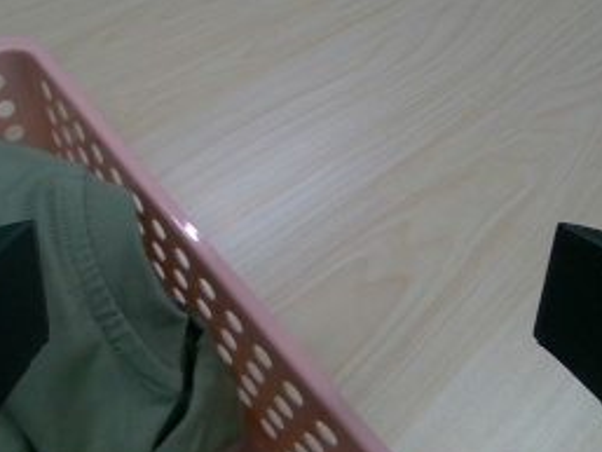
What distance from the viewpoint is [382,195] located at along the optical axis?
12.01 inches

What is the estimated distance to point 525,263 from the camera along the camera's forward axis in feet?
0.98

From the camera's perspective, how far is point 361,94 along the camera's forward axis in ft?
1.15

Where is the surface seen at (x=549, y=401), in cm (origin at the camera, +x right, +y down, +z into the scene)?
(11.6, 8.3, 25.7)

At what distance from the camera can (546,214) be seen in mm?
321

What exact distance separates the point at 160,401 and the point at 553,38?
1.364ft

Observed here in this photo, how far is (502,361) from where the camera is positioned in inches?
10.33

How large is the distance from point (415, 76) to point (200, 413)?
0.940ft

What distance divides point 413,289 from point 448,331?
0.03 metres

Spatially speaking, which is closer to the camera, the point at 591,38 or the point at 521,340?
the point at 521,340

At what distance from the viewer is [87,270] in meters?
0.17

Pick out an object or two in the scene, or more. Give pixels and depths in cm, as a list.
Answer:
- olive-green garment [90, 310]: 16.8 cm

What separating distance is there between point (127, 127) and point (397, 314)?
0.620 ft

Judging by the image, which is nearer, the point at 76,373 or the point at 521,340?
the point at 76,373

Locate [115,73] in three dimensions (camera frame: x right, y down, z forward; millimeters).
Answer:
(-123, -101, 323)

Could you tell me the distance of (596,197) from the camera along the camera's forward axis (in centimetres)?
33.5

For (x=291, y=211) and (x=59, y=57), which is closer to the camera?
(x=291, y=211)

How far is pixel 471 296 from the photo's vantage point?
0.28 metres
